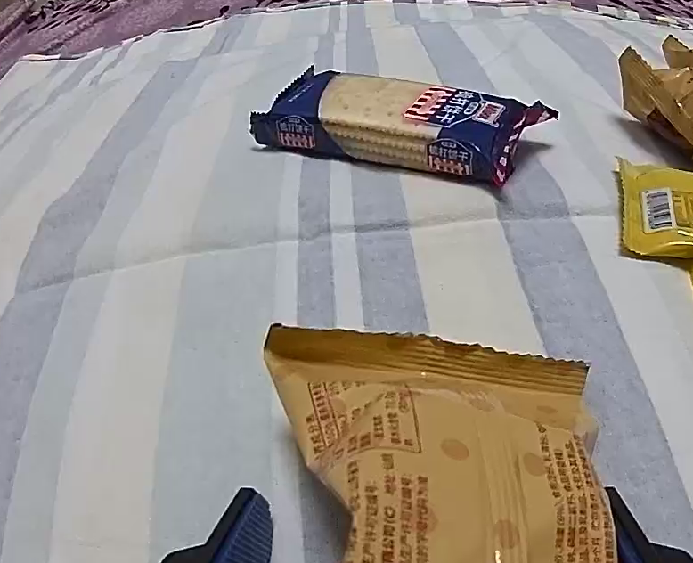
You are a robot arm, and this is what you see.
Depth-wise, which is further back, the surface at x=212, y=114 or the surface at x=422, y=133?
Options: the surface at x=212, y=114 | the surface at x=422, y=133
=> the surface at x=212, y=114
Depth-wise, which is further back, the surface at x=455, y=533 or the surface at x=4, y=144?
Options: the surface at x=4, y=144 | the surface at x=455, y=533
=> the surface at x=4, y=144
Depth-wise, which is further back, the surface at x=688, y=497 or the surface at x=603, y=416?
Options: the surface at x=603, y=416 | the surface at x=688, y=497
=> the surface at x=603, y=416
